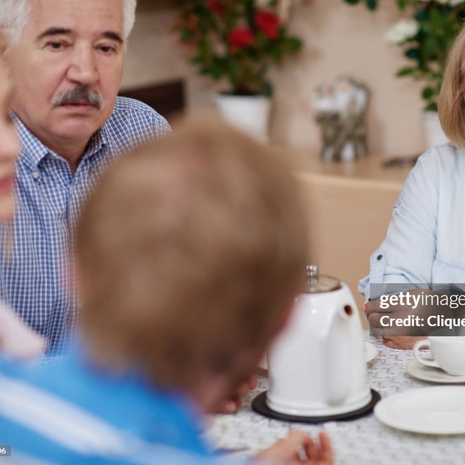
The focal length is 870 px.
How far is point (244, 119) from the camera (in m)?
3.404
